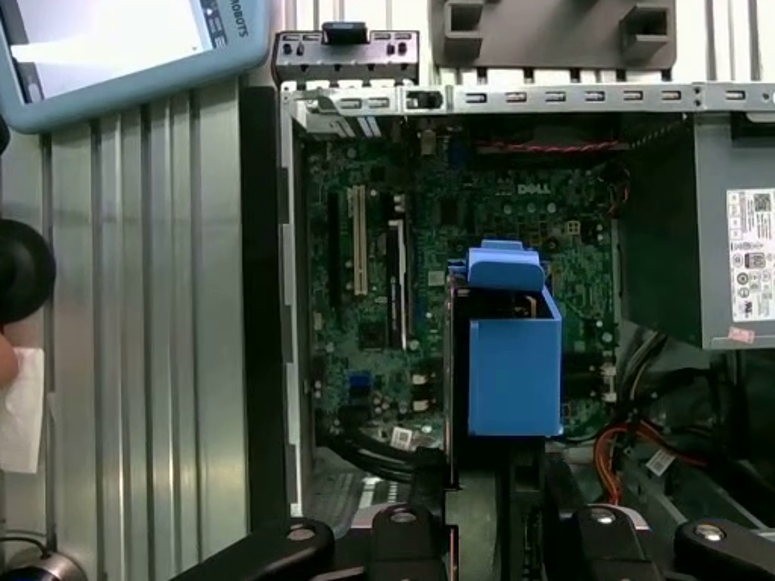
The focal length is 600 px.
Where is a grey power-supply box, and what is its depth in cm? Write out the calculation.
Location: (724, 220)
Edges: (723, 117), (728, 348)
Size in the image = √((728 − 723)² + (348 − 117)²) = 231 px
True size ≈ 13.6 cm
Distance = focal length × true size / size in the image = 600 × 13.6 / 231 = 35.3 cm
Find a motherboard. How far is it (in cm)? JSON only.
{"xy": [397, 208], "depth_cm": 42.2}
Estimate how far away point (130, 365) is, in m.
0.483
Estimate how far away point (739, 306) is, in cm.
34.9
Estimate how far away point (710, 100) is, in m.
0.336
